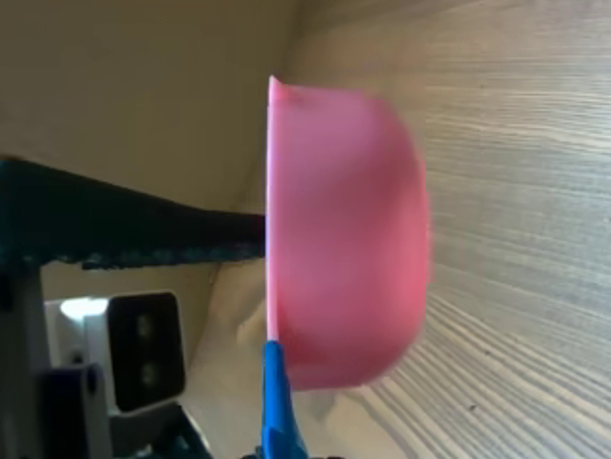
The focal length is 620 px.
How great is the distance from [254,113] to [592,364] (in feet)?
1.84

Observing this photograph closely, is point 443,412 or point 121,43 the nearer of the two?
point 443,412

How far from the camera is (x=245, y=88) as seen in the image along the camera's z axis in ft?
2.60

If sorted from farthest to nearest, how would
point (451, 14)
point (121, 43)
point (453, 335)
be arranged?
point (121, 43) → point (451, 14) → point (453, 335)

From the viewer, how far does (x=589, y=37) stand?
399 mm

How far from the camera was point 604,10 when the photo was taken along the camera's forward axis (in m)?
0.39

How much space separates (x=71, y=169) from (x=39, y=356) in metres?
0.62

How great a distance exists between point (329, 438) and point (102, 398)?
1.279 ft

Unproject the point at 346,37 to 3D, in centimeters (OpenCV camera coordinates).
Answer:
(4.4, -20.5, 67.6)

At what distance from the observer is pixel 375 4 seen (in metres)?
0.64

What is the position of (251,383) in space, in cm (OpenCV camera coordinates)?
(-6.1, 17.1, 68.2)

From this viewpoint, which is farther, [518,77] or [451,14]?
[451,14]

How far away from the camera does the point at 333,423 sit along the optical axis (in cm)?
53.4

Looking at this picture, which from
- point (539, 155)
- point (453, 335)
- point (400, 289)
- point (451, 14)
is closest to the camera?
point (400, 289)

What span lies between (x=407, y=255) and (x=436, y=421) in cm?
33.9

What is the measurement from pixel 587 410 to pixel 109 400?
0.857 ft

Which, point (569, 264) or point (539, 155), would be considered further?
point (539, 155)

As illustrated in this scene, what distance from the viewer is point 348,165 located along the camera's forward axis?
12.8 cm

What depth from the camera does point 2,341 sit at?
0.13 m

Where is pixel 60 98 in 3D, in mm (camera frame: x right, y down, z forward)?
(-279, -148, 706)

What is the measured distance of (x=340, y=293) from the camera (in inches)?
4.89

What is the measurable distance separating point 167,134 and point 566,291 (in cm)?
53.6

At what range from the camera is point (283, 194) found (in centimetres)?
12.5
